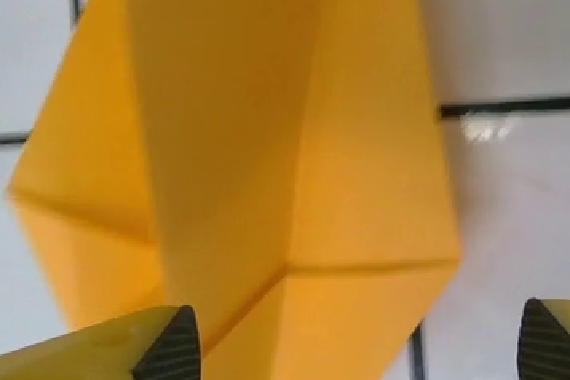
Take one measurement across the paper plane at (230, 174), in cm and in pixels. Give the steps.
Actual span ≈ 10.5 cm
Endpoints: (15, 174), (449, 174)
Span in pixels = 449 − 15 = 434 px
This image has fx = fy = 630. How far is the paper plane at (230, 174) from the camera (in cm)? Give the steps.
Distance = focal length × actual span ÷ span in pixels = 630 × 10.5 ÷ 434 = 15.2 cm
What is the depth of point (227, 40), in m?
0.139
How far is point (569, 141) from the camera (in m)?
0.148
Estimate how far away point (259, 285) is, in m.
0.162
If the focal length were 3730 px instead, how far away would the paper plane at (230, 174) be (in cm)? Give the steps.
Distance = focal length × actual span ÷ span in pixels = 3730 × 10.5 ÷ 434 = 90.2 cm
